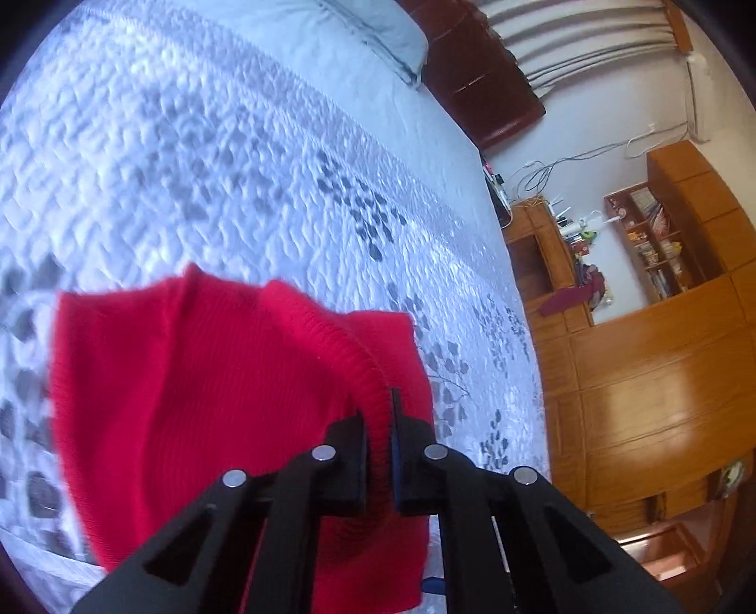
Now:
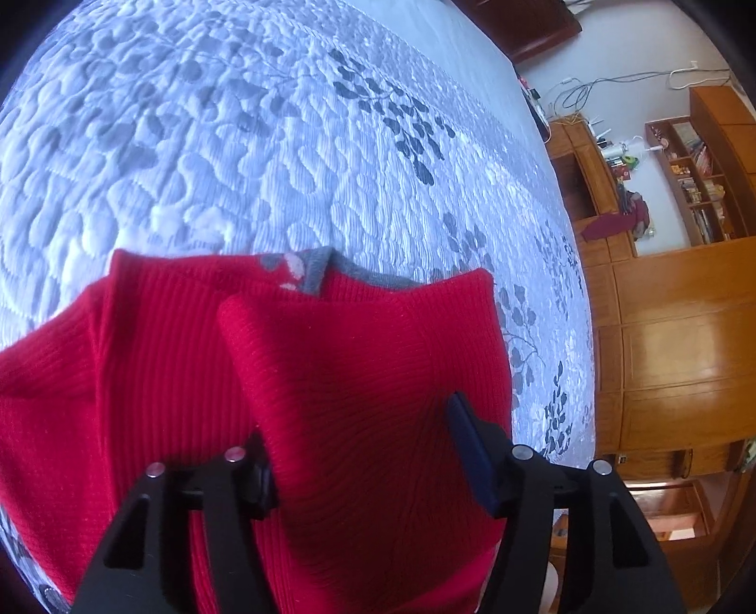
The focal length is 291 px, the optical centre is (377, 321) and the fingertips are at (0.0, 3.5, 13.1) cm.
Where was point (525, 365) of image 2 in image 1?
[456, 404]
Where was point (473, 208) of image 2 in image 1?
[415, 281]
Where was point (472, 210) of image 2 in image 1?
[413, 282]
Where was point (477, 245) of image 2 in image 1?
[415, 308]
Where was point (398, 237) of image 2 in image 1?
[351, 295]
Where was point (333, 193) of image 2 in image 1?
[309, 261]
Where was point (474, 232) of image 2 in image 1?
[413, 298]
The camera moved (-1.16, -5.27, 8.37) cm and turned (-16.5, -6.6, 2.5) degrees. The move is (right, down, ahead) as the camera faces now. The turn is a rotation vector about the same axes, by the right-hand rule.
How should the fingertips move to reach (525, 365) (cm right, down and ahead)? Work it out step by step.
Match in image 1: (456, 404)
Lens distortion: large, but it mostly cancels out here
Corrected for the turn = (456, 404) rotated by (16.5, 6.6, -2.5) degrees = (492, 315)
Disparity in y = 315 - 365 = -50 px
Pixels from centre = 315 - 321 = -6 px
Depth = (focal length * move down - pixels from centre * move ahead) / disparity = (291 * (-5.27) - (-6) * 8.37) / (-50) = (-1533.57 - (-50.22)) / (-50) = -1483.35 / (-50) = 29.7 cm
Right of the camera ≈ 16.8 cm
Down from the camera ≈ 5.0 cm
Offset = (right, down, depth) - fingertips = (16.8, 5.0, 29.7) - (0.0, 3.5, 13.1) = (16.8, 1.5, 16.6) cm
If I closed now, would that point be between the fingertips? no
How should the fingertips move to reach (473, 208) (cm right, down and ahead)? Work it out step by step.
Match in image 1: (415, 281)
Lens distortion: too large to triangulate
Estimated depth ≈ 30.2 cm
Right of the camera ≈ 11.0 cm
Down from the camera ≈ -12.9 cm
Offset = (right, down, depth) - fingertips = (11.0, -12.9, 30.2) - (0.0, 3.5, 13.1) = (11.0, -16.4, 17.1) cm
If I closed now, would that point be between the fingertips? no
